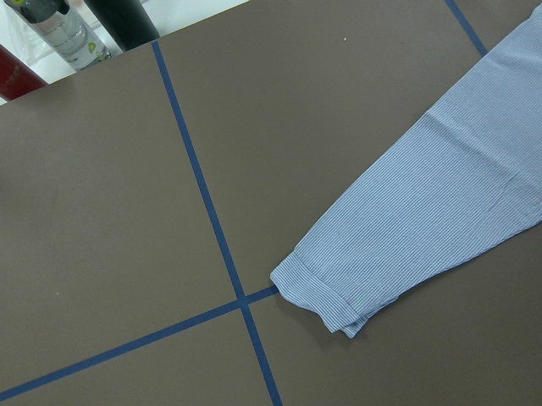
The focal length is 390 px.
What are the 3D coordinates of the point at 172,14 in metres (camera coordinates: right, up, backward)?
(-0.174, 0.335, -0.690)

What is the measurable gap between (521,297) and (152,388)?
1.398 ft

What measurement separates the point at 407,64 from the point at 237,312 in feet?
1.265

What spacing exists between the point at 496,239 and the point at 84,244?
50.4 centimetres

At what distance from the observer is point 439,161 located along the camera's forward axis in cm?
48.0

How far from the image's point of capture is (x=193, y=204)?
507mm

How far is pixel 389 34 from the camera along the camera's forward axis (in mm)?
533

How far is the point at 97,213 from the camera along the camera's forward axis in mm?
521

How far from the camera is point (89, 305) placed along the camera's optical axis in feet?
1.606

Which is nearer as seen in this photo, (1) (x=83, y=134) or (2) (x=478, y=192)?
(2) (x=478, y=192)

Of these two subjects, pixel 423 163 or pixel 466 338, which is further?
pixel 423 163

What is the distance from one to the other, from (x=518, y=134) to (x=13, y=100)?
0.697 meters

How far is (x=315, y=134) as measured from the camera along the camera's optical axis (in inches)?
20.10

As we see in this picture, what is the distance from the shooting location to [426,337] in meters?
0.432

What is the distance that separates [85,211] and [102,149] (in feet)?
0.291

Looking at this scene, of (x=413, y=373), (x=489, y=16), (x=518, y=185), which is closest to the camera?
(x=413, y=373)

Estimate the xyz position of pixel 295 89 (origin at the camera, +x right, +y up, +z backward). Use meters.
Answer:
(0.033, 0.157, -0.530)

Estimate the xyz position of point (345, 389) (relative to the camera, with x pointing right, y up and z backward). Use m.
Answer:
(0.080, -0.201, -0.429)

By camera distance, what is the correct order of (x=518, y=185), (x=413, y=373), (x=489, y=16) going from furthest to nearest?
(x=489, y=16) > (x=518, y=185) > (x=413, y=373)

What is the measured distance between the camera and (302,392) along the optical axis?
43.4 centimetres

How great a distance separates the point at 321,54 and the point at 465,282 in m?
0.344

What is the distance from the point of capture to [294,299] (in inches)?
17.90

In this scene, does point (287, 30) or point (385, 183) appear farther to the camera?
point (287, 30)
